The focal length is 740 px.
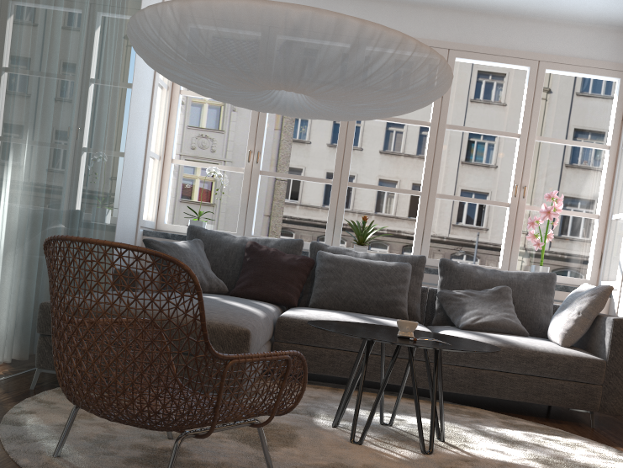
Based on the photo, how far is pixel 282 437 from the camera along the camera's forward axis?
9.71 feet

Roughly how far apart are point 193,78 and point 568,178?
5363 cm

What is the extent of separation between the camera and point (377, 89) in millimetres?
3167

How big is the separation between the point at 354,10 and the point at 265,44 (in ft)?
10.4

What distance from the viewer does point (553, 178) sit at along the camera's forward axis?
53853 millimetres

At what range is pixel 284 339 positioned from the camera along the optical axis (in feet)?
13.9

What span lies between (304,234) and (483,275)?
57277mm

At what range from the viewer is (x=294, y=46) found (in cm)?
288

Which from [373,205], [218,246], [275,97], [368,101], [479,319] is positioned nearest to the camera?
[368,101]

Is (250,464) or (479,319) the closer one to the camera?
(250,464)

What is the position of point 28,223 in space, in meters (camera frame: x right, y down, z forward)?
(-1.35, -0.05, 3.60)

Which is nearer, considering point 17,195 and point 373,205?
point 17,195

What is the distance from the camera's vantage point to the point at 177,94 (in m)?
5.90

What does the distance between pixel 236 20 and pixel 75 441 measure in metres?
1.61

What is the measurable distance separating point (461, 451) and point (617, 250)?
26.3 m

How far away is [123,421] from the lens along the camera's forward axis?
6.90 ft

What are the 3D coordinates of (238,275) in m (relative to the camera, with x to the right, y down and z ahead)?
(-0.50, 0.28, 5.06)

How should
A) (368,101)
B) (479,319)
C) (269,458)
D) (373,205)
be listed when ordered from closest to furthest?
(269,458) < (368,101) < (479,319) < (373,205)

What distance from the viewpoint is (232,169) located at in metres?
5.87

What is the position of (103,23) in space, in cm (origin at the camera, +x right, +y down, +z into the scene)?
(-116, -116, 434)

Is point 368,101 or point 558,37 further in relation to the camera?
point 558,37

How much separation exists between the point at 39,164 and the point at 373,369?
207cm

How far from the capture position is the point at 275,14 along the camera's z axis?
2.78 meters
